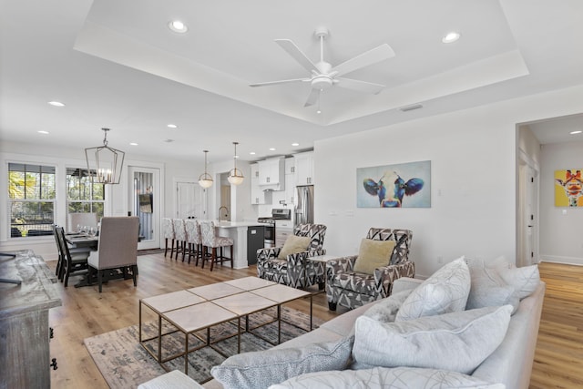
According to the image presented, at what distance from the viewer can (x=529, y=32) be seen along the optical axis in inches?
93.7

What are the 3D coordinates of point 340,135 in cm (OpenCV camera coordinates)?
(92, -112, 571)

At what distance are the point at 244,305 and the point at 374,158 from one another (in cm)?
373

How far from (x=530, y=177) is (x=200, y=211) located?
812 centimetres

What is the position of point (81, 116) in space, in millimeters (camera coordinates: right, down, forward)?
(-3084, -1151, 4426)

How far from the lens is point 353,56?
310 centimetres

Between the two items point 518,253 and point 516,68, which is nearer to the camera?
point 516,68

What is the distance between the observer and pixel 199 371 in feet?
7.32

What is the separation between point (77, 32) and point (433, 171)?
14.7 feet

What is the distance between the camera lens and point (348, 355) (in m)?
1.00

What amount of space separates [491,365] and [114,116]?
16.5 ft

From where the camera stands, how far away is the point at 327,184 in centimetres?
597

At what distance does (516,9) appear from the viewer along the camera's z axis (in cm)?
211

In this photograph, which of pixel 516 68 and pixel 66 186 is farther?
pixel 66 186

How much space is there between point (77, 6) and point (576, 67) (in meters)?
4.33

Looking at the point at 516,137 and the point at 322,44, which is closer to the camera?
the point at 322,44

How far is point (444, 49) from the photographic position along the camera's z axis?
10.0 feet

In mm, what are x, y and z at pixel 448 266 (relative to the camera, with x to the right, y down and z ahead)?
(819, 375, 1570)

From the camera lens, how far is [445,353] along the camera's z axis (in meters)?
0.90

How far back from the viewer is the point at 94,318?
3.22 m

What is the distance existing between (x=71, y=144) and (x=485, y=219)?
7.82m

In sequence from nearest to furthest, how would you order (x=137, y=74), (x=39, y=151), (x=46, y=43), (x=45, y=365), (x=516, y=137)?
(x=45, y=365), (x=46, y=43), (x=137, y=74), (x=516, y=137), (x=39, y=151)

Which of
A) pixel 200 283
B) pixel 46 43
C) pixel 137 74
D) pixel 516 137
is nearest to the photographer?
pixel 46 43
